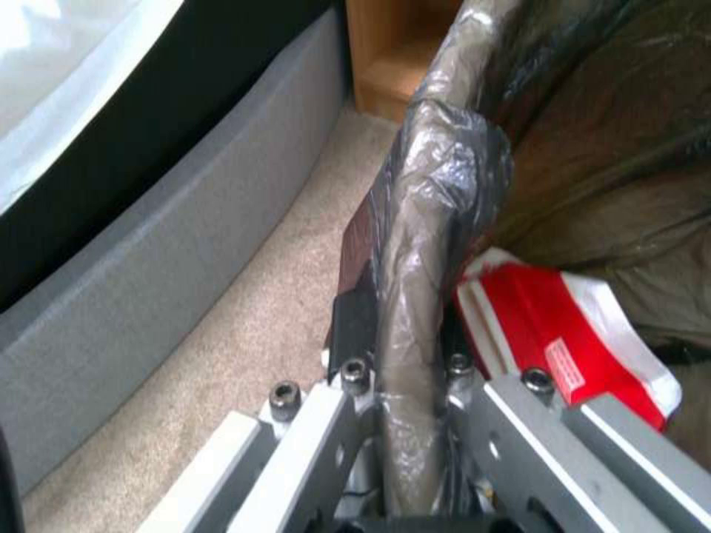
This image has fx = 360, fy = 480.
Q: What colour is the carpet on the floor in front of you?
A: The carpet is beige.
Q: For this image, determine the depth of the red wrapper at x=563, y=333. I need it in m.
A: 0.220 m
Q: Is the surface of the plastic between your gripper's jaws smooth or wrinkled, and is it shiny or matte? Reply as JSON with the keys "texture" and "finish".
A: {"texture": "wrinkled", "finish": "shiny"}
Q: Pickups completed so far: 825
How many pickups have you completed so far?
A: I have completed 825 pickups so far.
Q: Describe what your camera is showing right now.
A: My gripper is at the bottom of the view, with a bunched-up translucent dark plastic bag between its jaws, a red and white item beside it, and a carpeted floor next to a grey fabric-covered base on the left.
